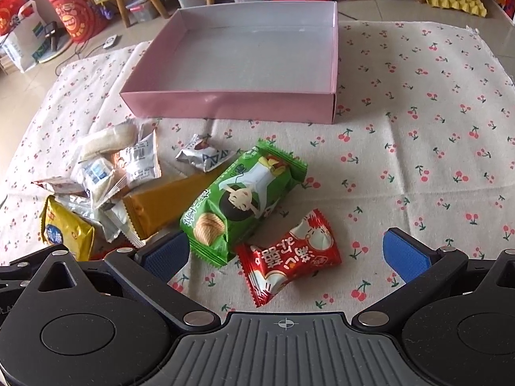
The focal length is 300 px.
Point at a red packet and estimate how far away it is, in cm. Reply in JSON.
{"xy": [289, 257], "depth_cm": 21.8}
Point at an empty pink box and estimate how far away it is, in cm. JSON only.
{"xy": [229, 104], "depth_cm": 30.6}
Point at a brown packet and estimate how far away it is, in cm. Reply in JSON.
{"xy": [166, 197], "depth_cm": 24.7}
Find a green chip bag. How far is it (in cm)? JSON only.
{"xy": [242, 199], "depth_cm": 22.8}
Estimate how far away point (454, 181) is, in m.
0.259
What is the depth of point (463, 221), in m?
0.236
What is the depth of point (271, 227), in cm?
25.7
